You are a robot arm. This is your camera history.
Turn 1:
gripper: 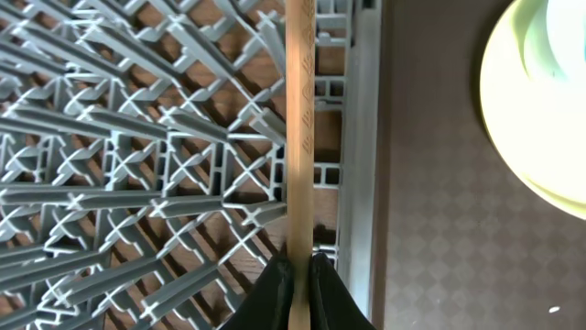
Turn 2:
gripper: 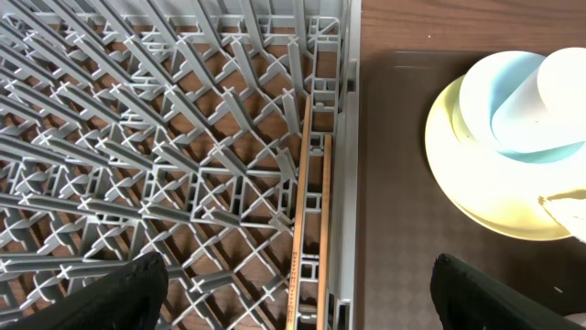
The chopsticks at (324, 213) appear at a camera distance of 30.0 centimeters.
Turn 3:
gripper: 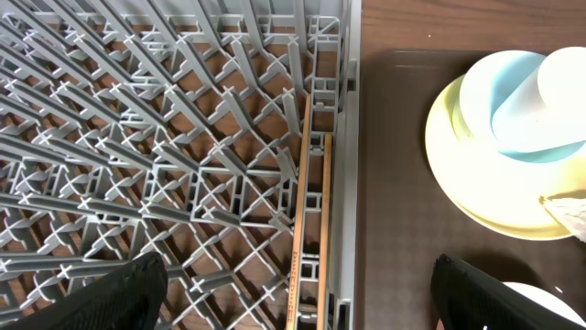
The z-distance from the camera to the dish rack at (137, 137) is 34.4 centimeters.
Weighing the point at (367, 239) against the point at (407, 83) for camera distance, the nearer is the point at (367, 239).
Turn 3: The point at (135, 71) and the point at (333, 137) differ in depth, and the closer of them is the point at (333, 137).
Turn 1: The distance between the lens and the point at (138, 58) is 21.2 centimeters.
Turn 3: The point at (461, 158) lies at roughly 31.6 centimeters from the camera.
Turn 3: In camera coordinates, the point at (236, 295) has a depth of 29.8 centimeters.
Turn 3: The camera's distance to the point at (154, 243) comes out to 30.3 centimeters.
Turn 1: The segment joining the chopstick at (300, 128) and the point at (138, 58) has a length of 18.4 centimeters.
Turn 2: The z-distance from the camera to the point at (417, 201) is 31.1 centimeters.
